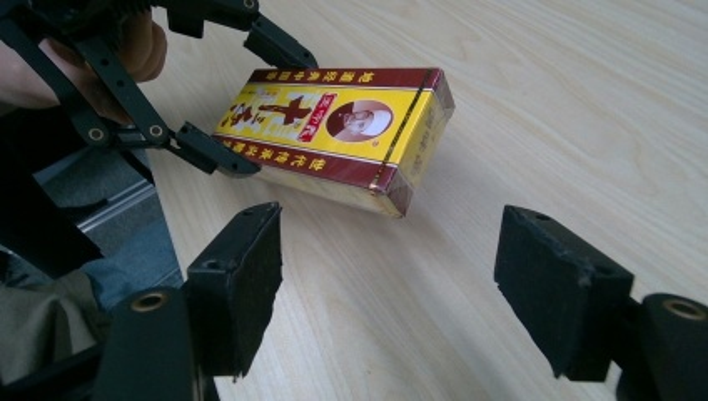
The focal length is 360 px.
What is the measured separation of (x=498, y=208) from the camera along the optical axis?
19.4 centimetres

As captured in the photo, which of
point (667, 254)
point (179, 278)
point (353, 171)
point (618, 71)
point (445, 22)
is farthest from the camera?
point (179, 278)

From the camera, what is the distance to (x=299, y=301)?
0.192m

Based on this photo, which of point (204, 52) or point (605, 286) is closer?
point (605, 286)

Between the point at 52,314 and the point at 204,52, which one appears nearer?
the point at 52,314

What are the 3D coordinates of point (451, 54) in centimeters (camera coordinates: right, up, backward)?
(7.3, 10.8, -26.8)

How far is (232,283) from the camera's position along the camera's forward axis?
67 mm

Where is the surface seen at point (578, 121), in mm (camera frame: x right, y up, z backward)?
(132, 46, -212)

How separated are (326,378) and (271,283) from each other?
0.338ft

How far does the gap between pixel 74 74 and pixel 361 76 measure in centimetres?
13.3

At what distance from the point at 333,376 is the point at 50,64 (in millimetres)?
178

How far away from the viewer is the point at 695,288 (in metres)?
0.154

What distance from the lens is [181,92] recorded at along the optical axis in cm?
32.2

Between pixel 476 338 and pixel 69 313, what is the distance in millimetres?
276

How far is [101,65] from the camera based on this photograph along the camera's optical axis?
0.495 ft

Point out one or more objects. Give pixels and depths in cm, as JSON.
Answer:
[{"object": "box", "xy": [334, 132], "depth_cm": 15.8}]

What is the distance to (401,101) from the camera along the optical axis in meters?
0.149

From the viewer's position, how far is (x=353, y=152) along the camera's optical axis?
0.485 feet
